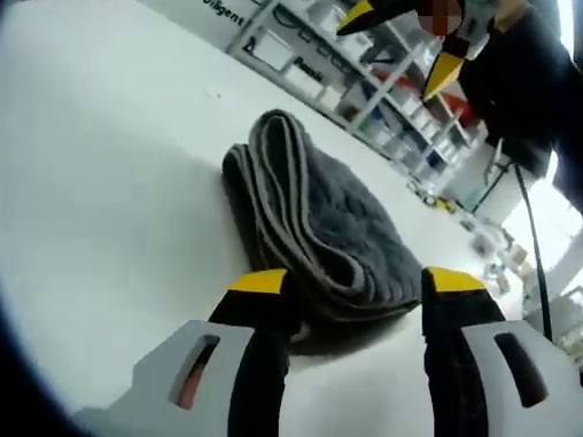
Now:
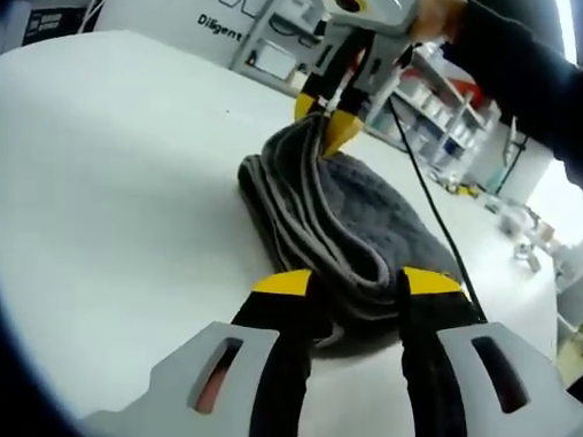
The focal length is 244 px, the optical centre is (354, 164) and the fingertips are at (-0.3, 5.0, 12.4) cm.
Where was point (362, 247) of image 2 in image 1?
[338, 252]
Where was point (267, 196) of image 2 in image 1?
[252, 188]
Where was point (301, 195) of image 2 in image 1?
[285, 189]
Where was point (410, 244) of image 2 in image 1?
[386, 254]
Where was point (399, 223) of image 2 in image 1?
[377, 231]
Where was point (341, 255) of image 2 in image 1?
[316, 258]
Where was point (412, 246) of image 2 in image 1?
[388, 255]
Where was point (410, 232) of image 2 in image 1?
[386, 241]
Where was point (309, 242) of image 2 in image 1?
[287, 241]
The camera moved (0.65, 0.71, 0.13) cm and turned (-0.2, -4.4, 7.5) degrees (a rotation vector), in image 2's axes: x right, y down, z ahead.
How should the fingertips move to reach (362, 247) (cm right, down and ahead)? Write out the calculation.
Match in image 1: (338, 252)
Lens distortion: small
With the camera's turn undone = (338, 252) rotated by (0.2, 4.4, -7.5) degrees = (368, 251)
Parallax in x = 368 − 362 = 6 px, too small to triangulate
Depth by eye ≈ 13.7 cm
Right of the camera ≈ 0.5 cm
Down from the camera ≈ 4.9 cm
Offset = (right, down, depth) − fingertips = (0.5, 4.9, 13.7) − (-0.3, 5.0, 12.4) = (0.8, -0.1, 1.3) cm
Would the fingertips close on that exact spot? maybe
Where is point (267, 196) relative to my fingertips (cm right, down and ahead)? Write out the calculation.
Match in image 1: (252, 188)
Lens distortion: too large to triangulate
Depth by eye ≈ 16.9 cm
Right of the camera ≈ -6.3 cm
Down from the camera ≈ 2.4 cm
Offset = (right, down, depth) − fingertips = (-6.3, 2.4, 16.9) − (-0.3, 5.0, 12.4) = (-6.0, -2.6, 4.5) cm
Would the fingertips close on that exact spot? no
